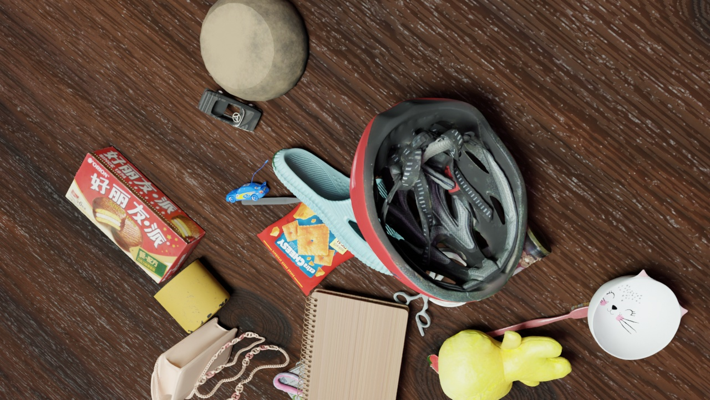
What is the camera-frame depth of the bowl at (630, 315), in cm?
68.8
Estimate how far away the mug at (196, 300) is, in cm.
91.2
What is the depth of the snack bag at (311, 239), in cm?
82.4
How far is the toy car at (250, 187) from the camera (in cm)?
82.8
